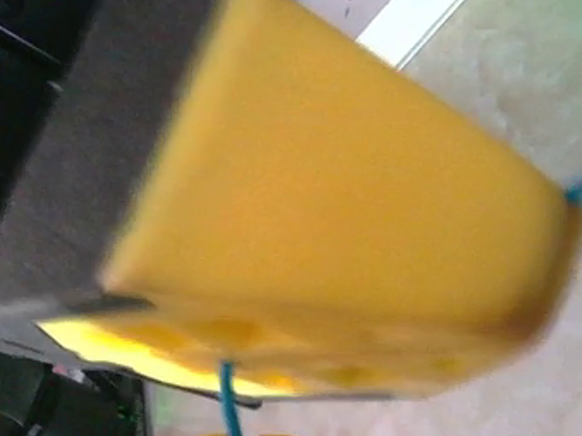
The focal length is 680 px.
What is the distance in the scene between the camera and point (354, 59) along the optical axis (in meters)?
0.061

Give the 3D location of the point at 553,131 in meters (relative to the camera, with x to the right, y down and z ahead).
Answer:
(0.128, -0.042, 0.338)

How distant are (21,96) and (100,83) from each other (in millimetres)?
34

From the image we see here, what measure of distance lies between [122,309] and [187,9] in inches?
1.19

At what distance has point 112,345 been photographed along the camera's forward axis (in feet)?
0.274

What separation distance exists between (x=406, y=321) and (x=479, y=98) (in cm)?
35.3

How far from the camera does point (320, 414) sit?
0.352m

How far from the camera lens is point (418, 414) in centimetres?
30.7

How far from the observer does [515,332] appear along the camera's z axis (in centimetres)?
6.3

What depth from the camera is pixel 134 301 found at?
5.9cm

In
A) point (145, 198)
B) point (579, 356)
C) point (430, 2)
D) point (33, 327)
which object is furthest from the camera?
point (430, 2)

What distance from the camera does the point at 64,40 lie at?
10.3cm

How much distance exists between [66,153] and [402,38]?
41.1 centimetres

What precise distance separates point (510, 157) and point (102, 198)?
3.9cm

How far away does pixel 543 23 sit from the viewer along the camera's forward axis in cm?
38.7

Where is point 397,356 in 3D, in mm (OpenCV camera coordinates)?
(11, 15, 72)

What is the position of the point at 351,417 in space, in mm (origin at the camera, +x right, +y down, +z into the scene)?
(29, 98, 334)

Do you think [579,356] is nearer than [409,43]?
Yes

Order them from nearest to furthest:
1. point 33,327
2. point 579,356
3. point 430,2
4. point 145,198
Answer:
point 145,198 < point 33,327 < point 579,356 < point 430,2

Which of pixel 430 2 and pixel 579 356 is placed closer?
pixel 579 356

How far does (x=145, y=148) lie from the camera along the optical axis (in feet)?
0.205

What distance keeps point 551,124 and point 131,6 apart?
0.301 metres
